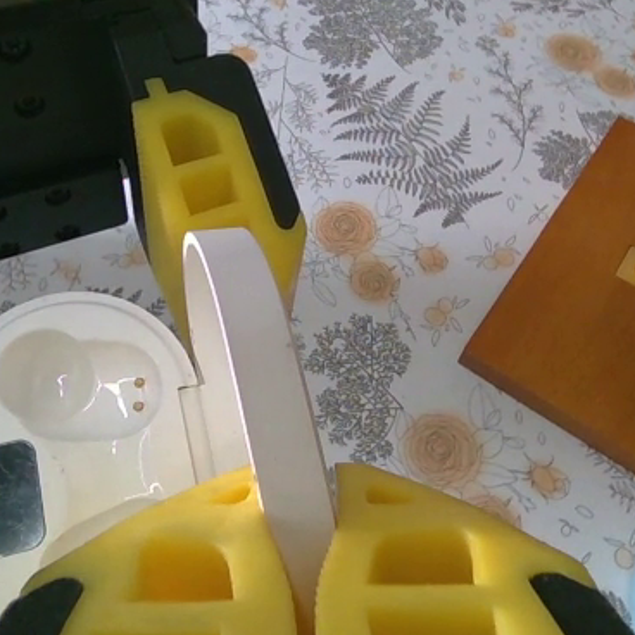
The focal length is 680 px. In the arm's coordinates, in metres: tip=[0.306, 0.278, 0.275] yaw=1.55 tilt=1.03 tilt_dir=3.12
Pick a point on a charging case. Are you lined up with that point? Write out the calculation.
Charging case: pixel (78, 416)
Going straight down, the gripper lands at: (305, 499)
Error right in the picture ≈ -0.035 m
Error up in the picture ≈ 0.014 m
Picture right, in the arm's axes = (cos(yaw), sin(yaw)) = (cos(1.55), sin(1.55)) = (0.021, 1.000)
Picture up, in the arm's axes = (-sin(yaw), cos(yaw)) = (-1.000, 0.021)
Move = error right · picture right + error up · picture up = -0.035 · (0.021, 1.000) + 0.014 · (-1.000, 0.021) = (-0.015, -0.035) m
New position = tip + move = (0.306, 0.278) + (-0.015, -0.035) = (0.291, 0.243) m
Length of the move = √((-0.015)² + (-0.035)²) = 0.038 m
Lined up (within 0.02 m)? 0.038 ≥ 0.02, so no
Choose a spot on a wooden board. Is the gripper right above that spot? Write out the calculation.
Wooden board: pixel (623, 364)
Going straight down, the gripper lands at: (305, 499)
Error right in the picture ≈ 0.176 m
Error up in the picture ≈ 0.121 m
Picture right, in the arm's axes = (cos(yaw), sin(yaw)) = (cos(1.55), sin(1.55)) = (0.021, 1.000)
Picture up, in the arm's axes = (-sin(yaw), cos(yaw)) = (-1.000, 0.021)
Move = error right · picture right + error up · picture up = 0.176 · (0.021, 1.000) + 0.121 · (-1.000, 0.021) = (-0.117, 0.179) m
New position = tip + move = (0.306, 0.278) + (-0.117, 0.179) = (0.189, 0.457) m
Length of the move = √((-0.117)² + 0.179²) = 0.214 m
Lined up (within 0.02 m)? 0.214 ≥ 0.02, so no
